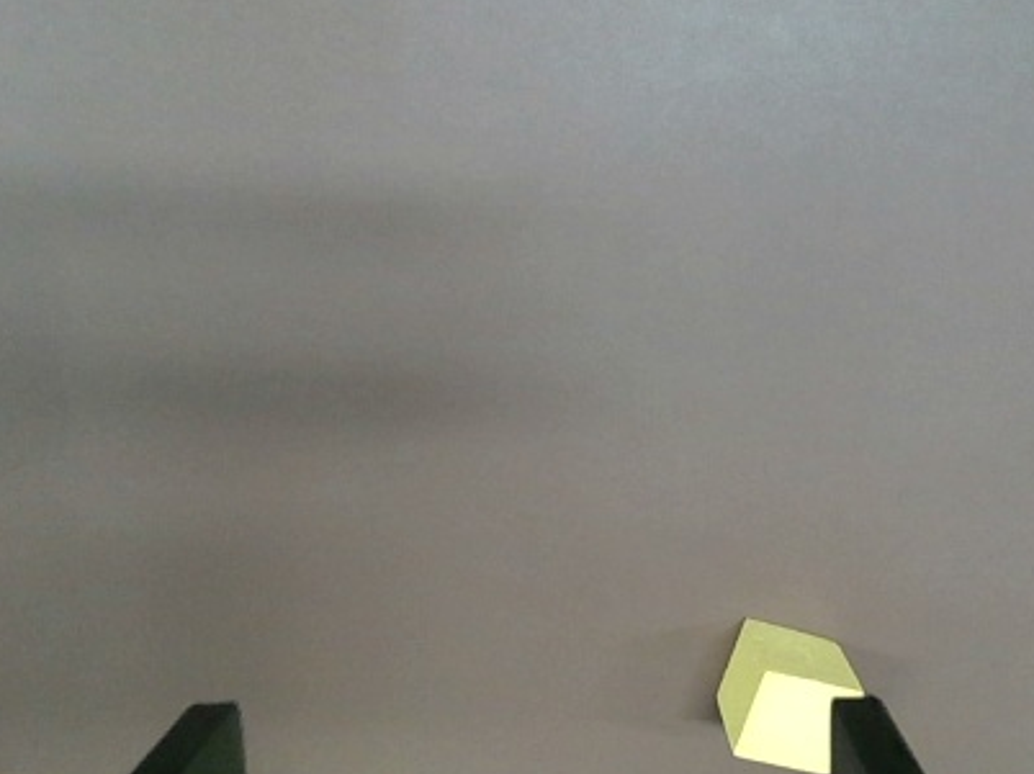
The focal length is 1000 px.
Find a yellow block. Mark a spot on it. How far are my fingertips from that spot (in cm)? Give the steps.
Where the fingertips would meet: pixel (539, 716), depth: about 16.4 cm
Yellow block: pixel (785, 682), depth: about 56.8 cm
Forward = object depth - fingertip depth = 56.8 - 16.4 = 40.4 cm
Right of the fingertips: about 11.4 cm
Down from the fingertips: about 12.8 cm
Distance = sqrt(forward^2 + right^2 + down^2) = sqrt(40.4^2 + 11.4^2 + 12.8^2) = 43.9 cm
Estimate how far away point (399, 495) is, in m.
0.585
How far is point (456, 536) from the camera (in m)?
0.594
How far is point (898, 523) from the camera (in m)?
0.608
